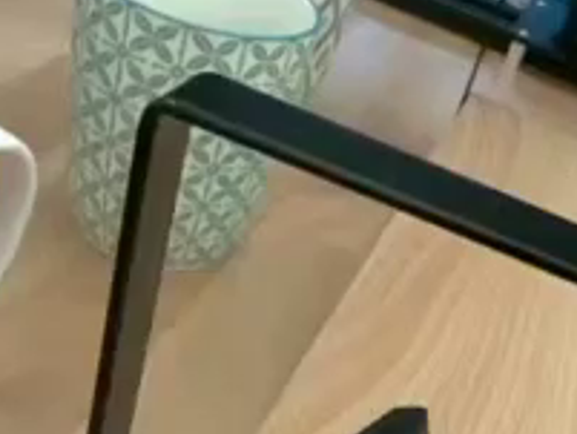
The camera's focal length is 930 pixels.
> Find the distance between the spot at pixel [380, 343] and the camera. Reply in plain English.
I'd estimate 30.9 cm.
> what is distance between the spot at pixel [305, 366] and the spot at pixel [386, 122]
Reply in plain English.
My estimate is 29.8 cm.
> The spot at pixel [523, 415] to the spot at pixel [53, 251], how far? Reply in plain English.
They're about 19.0 cm apart.
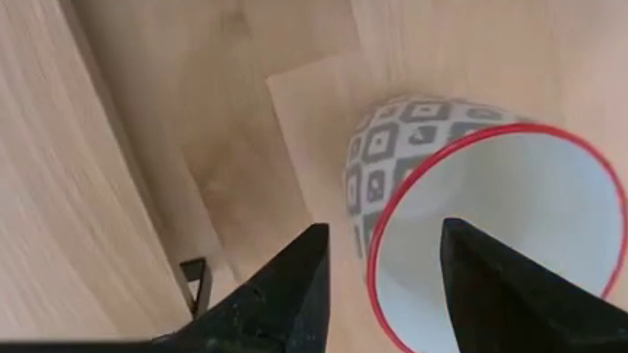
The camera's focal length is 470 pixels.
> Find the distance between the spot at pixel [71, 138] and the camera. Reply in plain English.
I'd estimate 17.3 cm.
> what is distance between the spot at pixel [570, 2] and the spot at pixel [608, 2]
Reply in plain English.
My estimate is 2.0 cm.
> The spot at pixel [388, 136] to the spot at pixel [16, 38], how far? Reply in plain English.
They're about 13.1 cm apart.
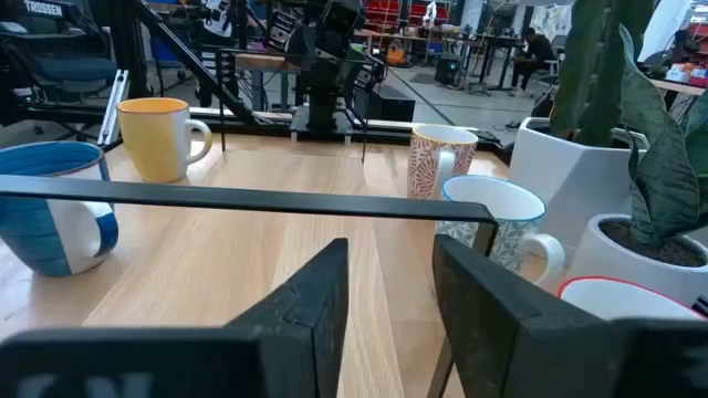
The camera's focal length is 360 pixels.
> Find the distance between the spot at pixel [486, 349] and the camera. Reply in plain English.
I'd estimate 7.3 cm.
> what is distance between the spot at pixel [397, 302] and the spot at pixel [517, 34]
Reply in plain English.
My estimate is 515.7 cm.
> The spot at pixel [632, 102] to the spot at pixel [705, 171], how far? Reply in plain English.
They're about 7.7 cm apart.
